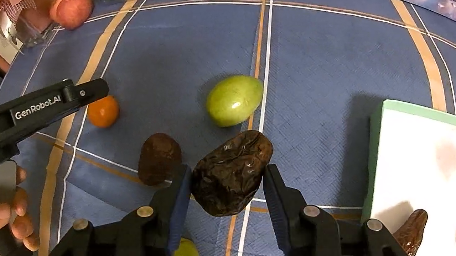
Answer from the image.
A helper must lay a rope straight from the camera to one object. Which requires the shortest rope, the orange at x=102, y=111 or the wrinkled dark fruit at x=227, y=177?
the wrinkled dark fruit

Suppose the right side of the image were blacked out. Would the orange at x=102, y=111 be hidden?
no

If a scanner moves across this frame right to left, which of the orange at x=102, y=111 or the wrinkled dark fruit at x=227, y=177 gets scanned earlier?
the wrinkled dark fruit

If this photo were flipped upside down, would the wrinkled dark fruit at x=227, y=177 appear below the orange at x=102, y=111?
no

